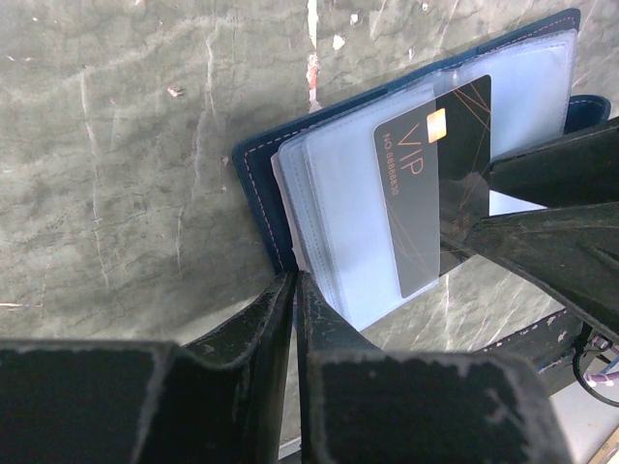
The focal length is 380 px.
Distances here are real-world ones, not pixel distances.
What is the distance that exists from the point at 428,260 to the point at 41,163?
0.15 m

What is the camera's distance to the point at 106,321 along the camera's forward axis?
0.13 meters

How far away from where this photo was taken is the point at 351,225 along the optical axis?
0.468 ft

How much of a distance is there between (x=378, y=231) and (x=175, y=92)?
0.09 meters

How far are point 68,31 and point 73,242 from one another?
57mm

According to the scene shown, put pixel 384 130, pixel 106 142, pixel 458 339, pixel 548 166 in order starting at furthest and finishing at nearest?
pixel 458 339, pixel 548 166, pixel 384 130, pixel 106 142

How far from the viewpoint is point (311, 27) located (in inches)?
4.54

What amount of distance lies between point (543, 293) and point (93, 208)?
289 mm

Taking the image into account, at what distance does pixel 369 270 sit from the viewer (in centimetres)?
15.8

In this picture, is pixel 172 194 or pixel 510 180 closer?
pixel 172 194

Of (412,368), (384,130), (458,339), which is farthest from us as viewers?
(458,339)

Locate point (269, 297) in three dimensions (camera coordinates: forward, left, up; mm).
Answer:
(115, 12, -19)

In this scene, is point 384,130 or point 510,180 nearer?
point 384,130

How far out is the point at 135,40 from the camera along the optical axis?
0.10 m

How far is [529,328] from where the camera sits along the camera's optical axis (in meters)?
0.29

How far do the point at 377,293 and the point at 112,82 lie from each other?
0.12 m

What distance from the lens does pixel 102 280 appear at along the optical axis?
12.0cm

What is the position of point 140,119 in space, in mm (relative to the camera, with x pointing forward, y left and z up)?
(105, 47, 32)

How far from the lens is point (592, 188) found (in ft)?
0.50

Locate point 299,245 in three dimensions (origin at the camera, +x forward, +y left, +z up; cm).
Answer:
(13.9, 0.3, -0.4)

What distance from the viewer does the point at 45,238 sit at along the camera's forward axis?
10.8cm

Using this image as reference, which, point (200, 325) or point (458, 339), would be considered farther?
point (458, 339)

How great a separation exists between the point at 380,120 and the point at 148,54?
74 mm
